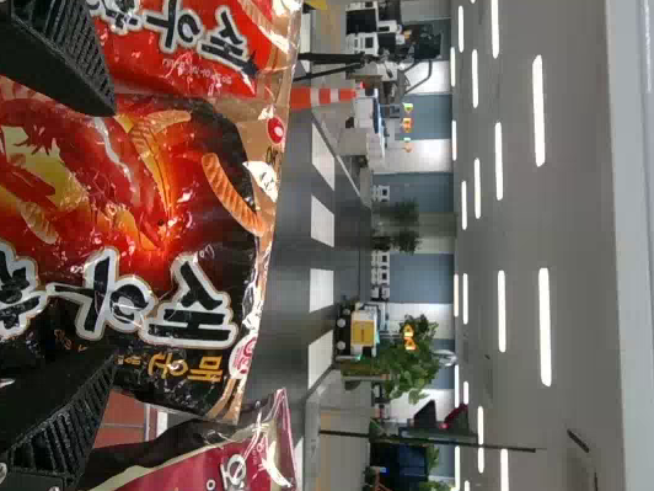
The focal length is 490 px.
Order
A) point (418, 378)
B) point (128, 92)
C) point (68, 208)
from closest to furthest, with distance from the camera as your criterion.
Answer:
point (68, 208) < point (128, 92) < point (418, 378)

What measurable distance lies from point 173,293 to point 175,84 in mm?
113

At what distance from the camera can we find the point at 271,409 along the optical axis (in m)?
0.27

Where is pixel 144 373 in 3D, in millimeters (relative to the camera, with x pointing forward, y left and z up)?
(225, 86, -60)

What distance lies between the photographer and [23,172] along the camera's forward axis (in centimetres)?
18.9

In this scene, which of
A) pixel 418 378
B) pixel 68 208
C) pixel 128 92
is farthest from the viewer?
pixel 418 378

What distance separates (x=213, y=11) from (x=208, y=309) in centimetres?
15.9

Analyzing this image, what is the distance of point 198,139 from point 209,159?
0.01m

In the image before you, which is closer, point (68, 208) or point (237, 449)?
point (68, 208)

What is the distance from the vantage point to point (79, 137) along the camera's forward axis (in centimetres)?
19.6

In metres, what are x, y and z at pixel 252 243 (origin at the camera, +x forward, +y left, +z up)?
(0.239, 0.037, 0.001)

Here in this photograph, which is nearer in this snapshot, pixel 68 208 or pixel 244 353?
pixel 68 208

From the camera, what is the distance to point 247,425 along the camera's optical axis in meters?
0.26

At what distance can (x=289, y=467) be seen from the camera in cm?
28.0

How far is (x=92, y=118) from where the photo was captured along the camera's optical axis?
20.0cm

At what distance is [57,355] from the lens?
0.21 m

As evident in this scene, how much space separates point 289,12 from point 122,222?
0.17 meters

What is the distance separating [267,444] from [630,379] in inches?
7.25

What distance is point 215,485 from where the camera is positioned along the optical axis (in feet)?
0.80

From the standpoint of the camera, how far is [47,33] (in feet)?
0.37

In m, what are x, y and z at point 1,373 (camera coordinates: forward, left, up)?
(0.205, 0.141, -0.056)

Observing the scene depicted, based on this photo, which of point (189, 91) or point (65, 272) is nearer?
point (65, 272)

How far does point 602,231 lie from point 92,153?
405.5 cm
